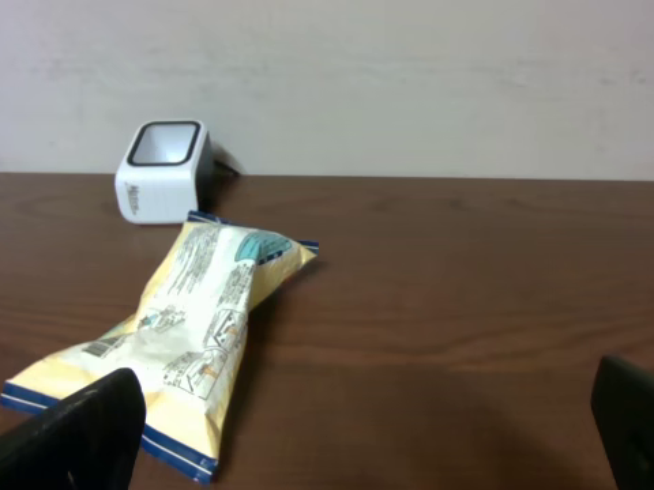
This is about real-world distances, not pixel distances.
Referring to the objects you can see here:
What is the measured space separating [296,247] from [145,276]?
6.10 inches

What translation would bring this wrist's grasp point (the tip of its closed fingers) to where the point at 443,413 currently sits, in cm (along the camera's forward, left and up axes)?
(18.3, -6.8, -7.3)

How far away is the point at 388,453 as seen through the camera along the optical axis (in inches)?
10.13

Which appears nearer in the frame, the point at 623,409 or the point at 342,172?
the point at 623,409

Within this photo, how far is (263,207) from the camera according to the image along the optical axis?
1.764 feet

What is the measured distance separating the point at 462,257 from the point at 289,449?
0.810 ft

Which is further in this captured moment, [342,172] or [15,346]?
[342,172]

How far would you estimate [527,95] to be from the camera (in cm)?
52.3

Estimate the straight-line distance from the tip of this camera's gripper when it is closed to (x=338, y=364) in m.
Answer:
0.230

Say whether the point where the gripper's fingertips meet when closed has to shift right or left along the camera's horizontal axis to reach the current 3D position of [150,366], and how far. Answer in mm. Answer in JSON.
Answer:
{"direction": "left", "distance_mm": 109}

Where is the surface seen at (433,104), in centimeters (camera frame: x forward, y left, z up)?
(54.3, -13.4, 17.6)

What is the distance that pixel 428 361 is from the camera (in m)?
0.315

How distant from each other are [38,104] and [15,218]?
0.173 meters

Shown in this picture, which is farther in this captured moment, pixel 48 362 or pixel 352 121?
pixel 352 121

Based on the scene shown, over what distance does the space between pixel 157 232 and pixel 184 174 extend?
0.072m

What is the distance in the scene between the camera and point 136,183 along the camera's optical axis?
1.590ft

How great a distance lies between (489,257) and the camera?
16.56 inches

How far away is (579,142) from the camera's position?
54.3 cm

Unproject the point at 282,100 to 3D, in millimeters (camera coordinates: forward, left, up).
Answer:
(567, 55, 185)

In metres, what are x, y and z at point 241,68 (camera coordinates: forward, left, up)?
(0.553, 0.104, 0.219)

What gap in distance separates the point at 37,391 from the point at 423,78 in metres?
0.483

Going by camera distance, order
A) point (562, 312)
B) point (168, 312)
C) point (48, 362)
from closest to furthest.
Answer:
point (48, 362) → point (168, 312) → point (562, 312)

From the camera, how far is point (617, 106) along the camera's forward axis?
514 mm

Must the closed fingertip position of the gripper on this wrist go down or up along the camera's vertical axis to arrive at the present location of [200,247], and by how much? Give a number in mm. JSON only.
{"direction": "up", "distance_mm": 33}

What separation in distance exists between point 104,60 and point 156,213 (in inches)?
8.93

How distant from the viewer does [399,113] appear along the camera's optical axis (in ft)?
1.822

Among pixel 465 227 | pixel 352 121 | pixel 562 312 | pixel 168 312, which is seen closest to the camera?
pixel 168 312
